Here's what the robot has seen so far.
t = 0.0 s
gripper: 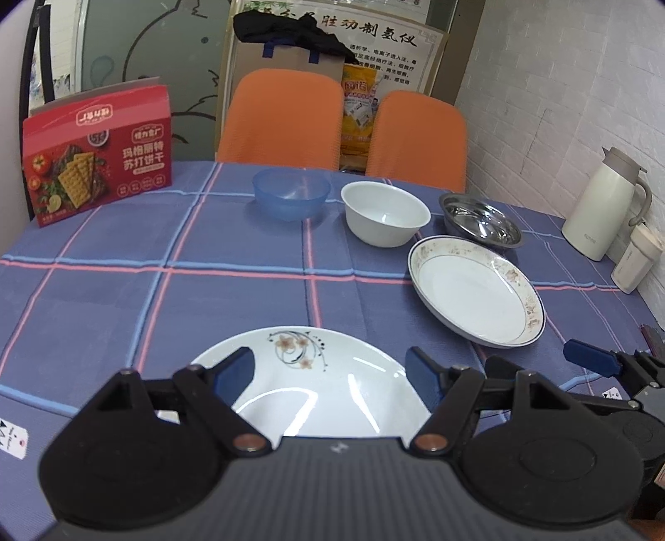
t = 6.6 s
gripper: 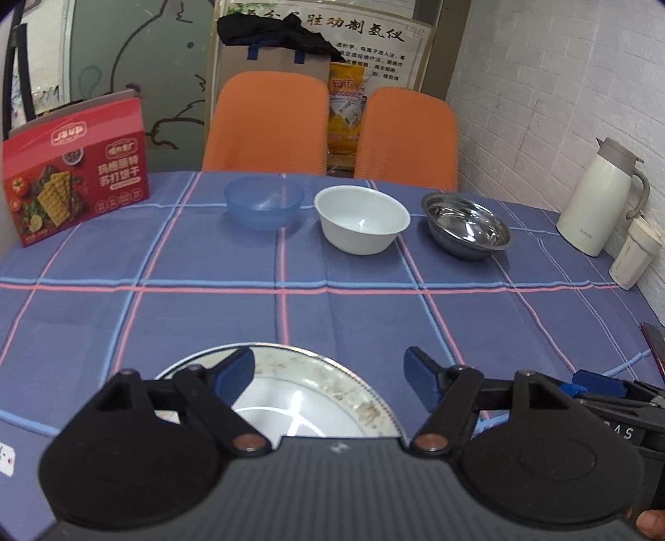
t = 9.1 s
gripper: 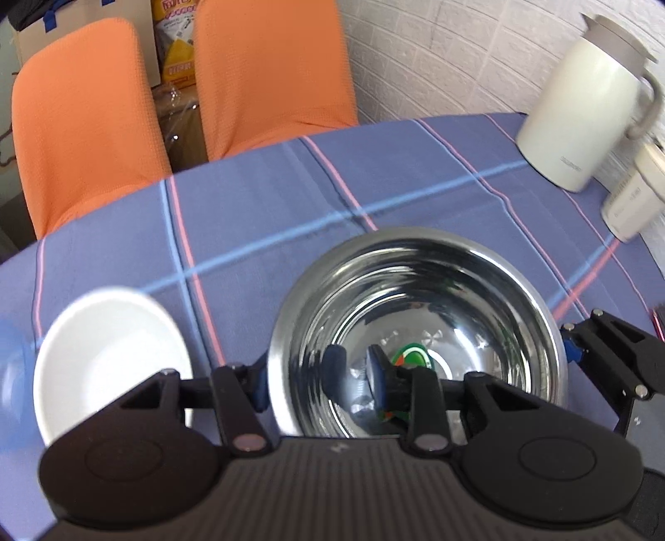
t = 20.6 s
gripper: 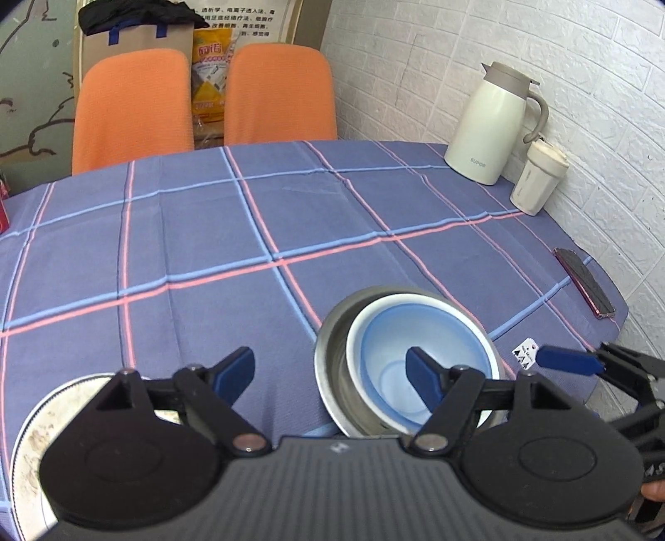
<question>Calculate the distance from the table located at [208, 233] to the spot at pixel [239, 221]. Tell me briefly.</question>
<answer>Around 4.0 cm, point to point.</answer>
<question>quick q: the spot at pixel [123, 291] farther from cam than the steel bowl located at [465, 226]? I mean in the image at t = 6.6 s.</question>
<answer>no</answer>
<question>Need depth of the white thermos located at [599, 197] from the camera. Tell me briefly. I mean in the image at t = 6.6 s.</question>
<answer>Estimated at 46.4 cm.</answer>
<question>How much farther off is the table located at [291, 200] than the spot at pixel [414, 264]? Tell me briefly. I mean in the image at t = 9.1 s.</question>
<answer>Looks like 9.3 cm.</answer>
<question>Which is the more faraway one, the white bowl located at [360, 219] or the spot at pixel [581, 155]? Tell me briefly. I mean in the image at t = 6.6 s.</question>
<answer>Looks like the spot at pixel [581, 155].</answer>
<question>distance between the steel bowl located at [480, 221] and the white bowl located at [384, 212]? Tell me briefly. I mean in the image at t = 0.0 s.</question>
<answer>Approximately 16.7 cm.</answer>
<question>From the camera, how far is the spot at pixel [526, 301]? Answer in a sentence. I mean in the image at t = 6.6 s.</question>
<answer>I'd say 36.2 cm.</answer>
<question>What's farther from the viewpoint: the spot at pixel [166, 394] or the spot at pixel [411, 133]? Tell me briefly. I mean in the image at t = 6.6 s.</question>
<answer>The spot at pixel [411, 133].</answer>
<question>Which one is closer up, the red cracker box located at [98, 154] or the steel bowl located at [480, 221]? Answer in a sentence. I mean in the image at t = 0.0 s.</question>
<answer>The red cracker box is closest.</answer>
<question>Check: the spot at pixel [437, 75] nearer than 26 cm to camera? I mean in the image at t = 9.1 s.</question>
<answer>no</answer>
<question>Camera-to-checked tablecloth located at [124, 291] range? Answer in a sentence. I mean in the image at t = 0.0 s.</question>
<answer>That's 24.4 cm.</answer>
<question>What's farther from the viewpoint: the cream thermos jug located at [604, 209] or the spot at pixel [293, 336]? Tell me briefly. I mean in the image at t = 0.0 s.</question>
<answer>Probably the cream thermos jug located at [604, 209].</answer>
